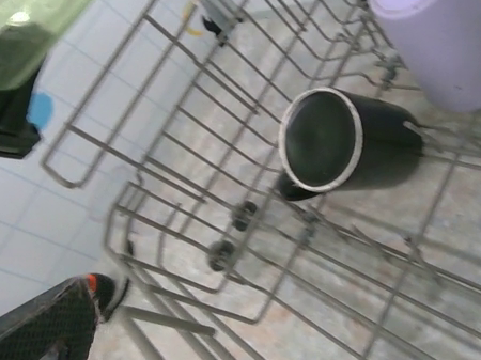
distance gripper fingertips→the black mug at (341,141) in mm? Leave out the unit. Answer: 218
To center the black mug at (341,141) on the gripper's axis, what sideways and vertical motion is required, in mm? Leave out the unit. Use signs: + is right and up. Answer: 36, -58
